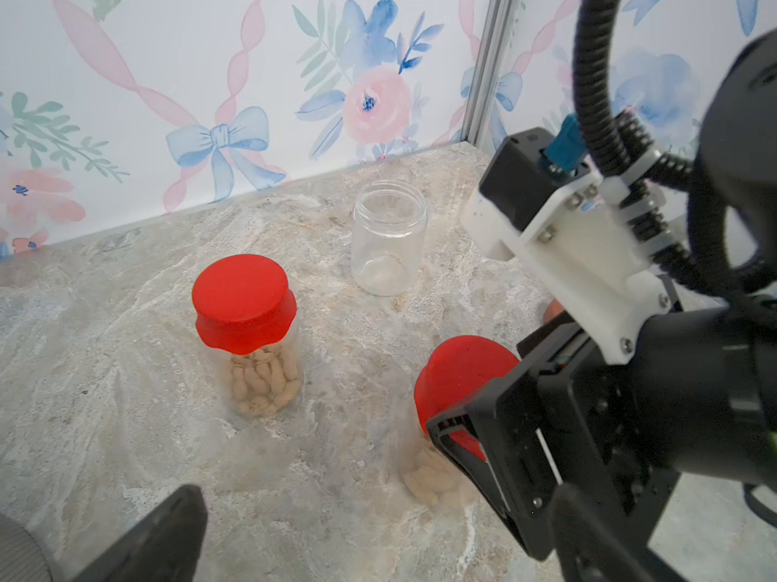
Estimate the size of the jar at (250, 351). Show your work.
True size ≈ 13.3 cm
Endpoints: (238, 255), (259, 416)
Size in the image = sqrt((259 - 238)^2 + (416 - 255)^2) = 162 px
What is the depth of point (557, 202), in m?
0.136
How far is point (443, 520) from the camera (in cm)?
28.2
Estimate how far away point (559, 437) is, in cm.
13.6
